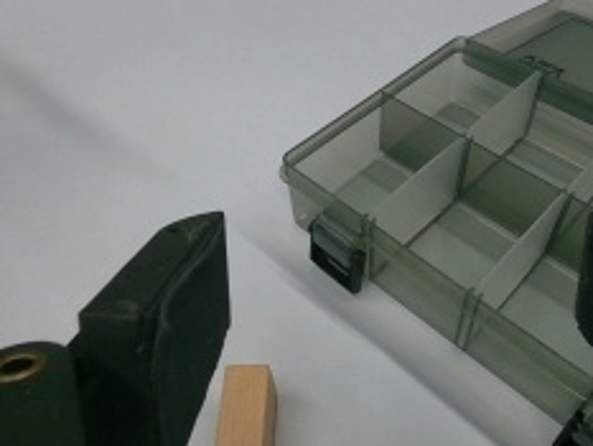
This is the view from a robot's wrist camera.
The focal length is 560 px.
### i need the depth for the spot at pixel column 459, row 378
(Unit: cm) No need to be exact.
21 cm

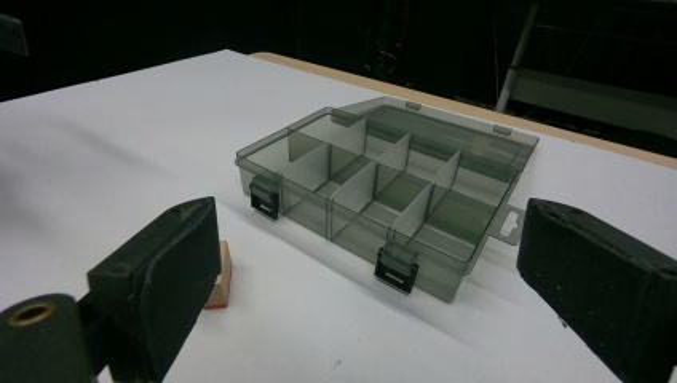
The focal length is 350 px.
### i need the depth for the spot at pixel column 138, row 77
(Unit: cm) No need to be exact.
53 cm

